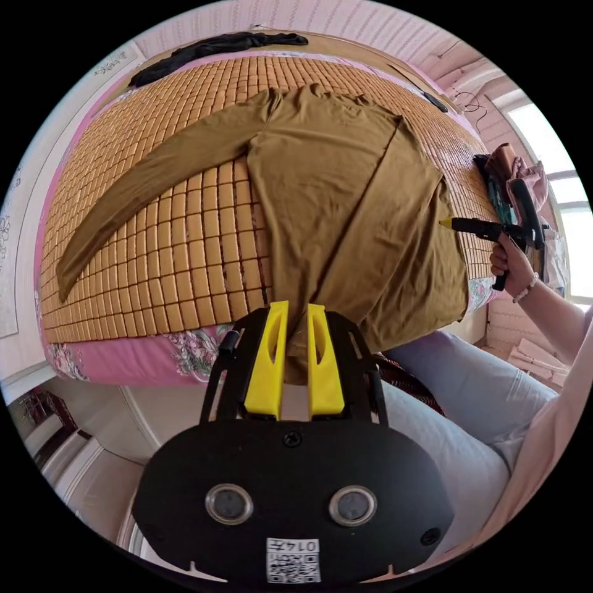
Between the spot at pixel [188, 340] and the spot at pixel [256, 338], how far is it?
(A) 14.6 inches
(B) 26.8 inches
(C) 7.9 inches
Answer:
(C)
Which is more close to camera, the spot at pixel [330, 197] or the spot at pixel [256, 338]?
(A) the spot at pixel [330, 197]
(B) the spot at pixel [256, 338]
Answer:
(B)
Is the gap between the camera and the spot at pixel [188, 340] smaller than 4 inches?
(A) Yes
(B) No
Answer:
(B)
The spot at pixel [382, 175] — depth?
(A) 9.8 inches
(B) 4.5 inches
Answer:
(A)
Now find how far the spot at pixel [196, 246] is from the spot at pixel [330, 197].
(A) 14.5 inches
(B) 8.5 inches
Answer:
(B)
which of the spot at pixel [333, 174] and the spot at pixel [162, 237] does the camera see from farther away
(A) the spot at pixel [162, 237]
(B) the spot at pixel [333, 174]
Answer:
(B)
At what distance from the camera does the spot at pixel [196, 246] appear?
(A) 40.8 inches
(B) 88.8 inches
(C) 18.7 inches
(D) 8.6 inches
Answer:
(D)
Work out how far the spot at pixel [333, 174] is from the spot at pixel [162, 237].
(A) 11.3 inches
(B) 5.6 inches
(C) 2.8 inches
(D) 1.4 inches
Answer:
(A)
